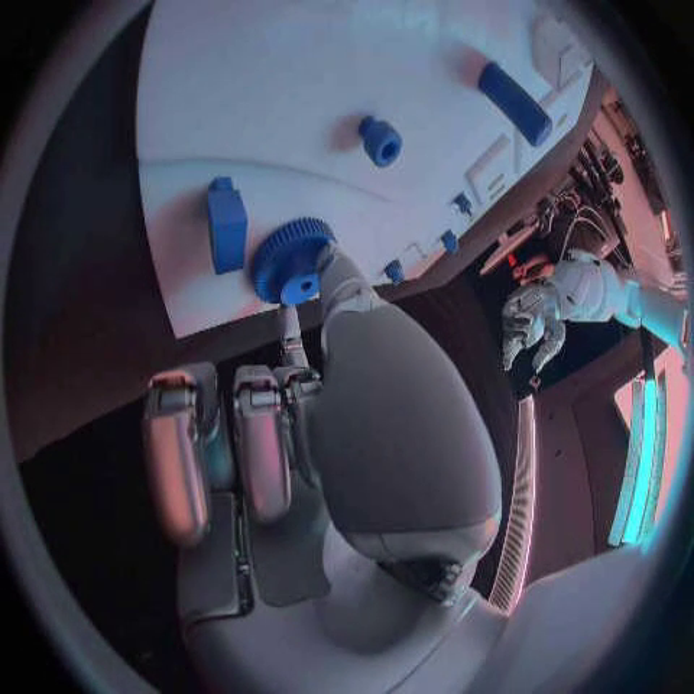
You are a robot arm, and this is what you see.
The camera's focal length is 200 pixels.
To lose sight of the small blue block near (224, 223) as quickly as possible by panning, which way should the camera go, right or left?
right
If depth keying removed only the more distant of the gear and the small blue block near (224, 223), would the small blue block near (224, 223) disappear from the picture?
no
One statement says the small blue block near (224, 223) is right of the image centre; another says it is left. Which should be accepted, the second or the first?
the second
